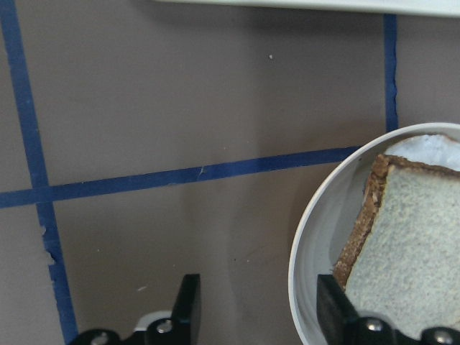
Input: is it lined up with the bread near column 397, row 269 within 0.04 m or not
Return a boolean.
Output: false
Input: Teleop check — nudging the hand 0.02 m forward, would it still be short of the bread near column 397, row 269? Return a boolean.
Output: true
